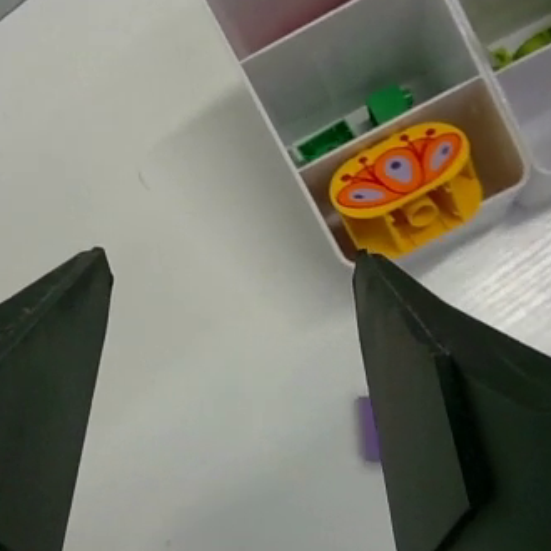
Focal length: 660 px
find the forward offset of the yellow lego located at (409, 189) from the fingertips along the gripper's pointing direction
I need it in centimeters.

9.2

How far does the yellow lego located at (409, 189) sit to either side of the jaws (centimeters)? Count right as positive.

7.1

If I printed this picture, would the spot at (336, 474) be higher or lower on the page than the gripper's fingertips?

lower

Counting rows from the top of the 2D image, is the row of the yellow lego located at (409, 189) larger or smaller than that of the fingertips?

smaller

